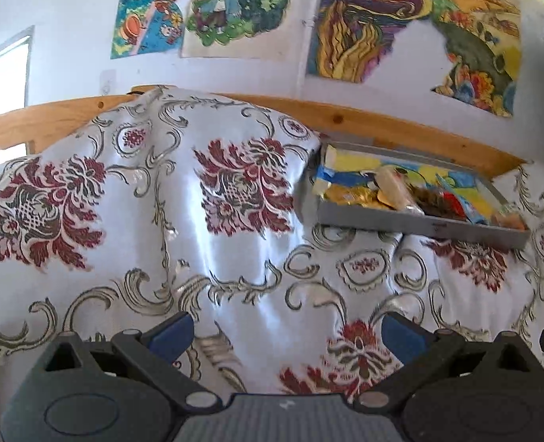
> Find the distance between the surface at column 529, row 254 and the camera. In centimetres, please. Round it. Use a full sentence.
Looking through the camera, the surface at column 529, row 254 is about 32 centimetres away.
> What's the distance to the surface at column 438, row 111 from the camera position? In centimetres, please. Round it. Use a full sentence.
Seen from the camera, the surface at column 438, row 111 lies at a depth of 57 centimetres.
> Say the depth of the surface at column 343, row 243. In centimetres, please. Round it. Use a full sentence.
In camera coordinates, the surface at column 343, row 243 has a depth of 38 centimetres.
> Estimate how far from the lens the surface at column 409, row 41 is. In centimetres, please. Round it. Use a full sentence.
The surface at column 409, row 41 is at a depth of 52 centimetres.
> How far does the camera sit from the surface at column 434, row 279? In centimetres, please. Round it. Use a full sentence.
From the viewpoint of this photo, the surface at column 434, row 279 is 31 centimetres away.
